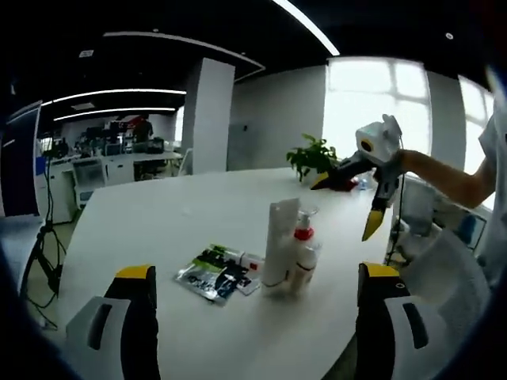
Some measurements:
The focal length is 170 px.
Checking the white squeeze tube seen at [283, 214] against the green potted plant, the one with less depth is the white squeeze tube.
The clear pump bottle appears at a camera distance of 9 inches.
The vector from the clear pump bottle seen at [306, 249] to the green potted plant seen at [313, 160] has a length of 36 inches.
